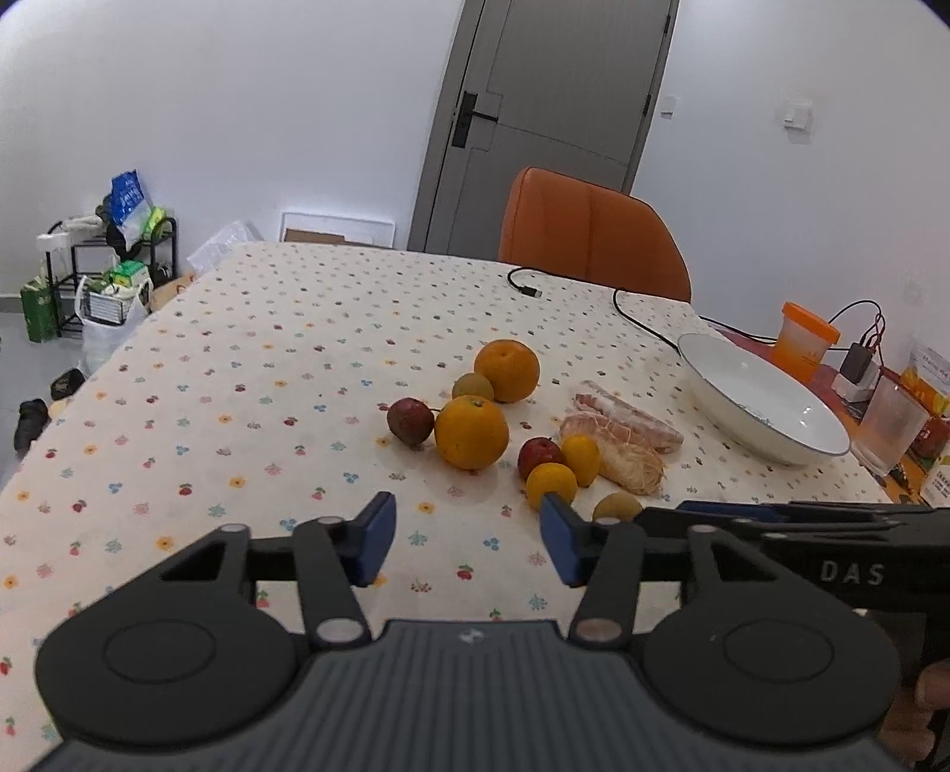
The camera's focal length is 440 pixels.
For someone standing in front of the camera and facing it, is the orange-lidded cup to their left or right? Left
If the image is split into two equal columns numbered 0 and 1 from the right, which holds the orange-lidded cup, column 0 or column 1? Column 0
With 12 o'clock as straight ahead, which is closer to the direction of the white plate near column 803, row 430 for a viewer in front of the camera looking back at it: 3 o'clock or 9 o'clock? 9 o'clock
